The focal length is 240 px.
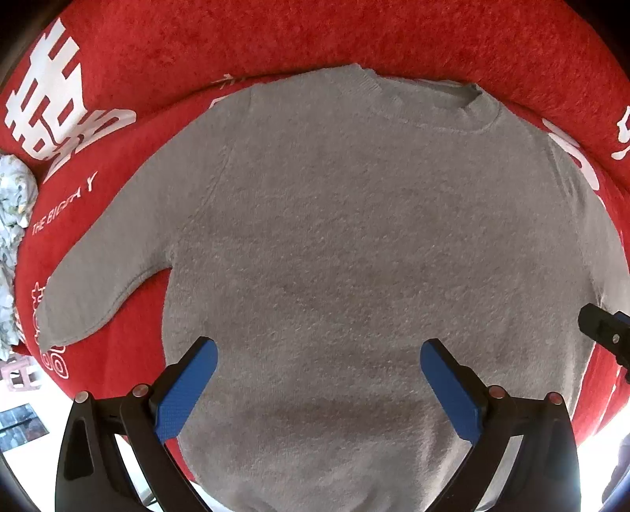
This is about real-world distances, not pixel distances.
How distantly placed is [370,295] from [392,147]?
122mm

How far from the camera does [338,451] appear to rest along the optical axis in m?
0.142

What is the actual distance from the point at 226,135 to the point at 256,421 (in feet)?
0.840

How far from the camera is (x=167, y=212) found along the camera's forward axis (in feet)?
0.633

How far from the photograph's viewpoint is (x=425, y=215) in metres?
0.167

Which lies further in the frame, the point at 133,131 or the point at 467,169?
the point at 133,131

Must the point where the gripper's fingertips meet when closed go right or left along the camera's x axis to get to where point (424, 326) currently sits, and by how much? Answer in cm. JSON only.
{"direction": "right", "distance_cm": 7.7}

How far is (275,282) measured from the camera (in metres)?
0.171

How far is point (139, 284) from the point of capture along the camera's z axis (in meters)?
0.193

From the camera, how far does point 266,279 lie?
17.2 centimetres

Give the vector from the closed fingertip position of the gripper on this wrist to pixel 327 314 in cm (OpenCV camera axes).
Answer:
(0.8, -0.3, 3.3)

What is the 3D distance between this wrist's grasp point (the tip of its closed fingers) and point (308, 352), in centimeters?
3.8

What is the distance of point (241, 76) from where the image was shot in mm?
232

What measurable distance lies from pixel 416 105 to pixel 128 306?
0.351 m

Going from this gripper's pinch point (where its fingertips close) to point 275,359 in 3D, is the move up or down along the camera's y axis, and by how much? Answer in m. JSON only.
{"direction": "down", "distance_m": 0.030}

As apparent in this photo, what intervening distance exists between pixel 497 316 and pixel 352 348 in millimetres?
121

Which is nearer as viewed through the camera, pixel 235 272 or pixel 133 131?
pixel 235 272

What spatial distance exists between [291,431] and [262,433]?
0.080ft

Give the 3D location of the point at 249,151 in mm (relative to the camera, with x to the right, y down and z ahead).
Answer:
(-59, -104, 193)

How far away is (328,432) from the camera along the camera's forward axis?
147mm

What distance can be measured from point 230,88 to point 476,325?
14.19 inches

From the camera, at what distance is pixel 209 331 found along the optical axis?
0.553ft

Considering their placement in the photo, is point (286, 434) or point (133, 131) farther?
point (133, 131)

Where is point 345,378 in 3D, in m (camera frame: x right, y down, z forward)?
(0.021, 0.076, 0.155)

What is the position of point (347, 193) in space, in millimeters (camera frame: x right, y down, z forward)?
(24, -55, 175)
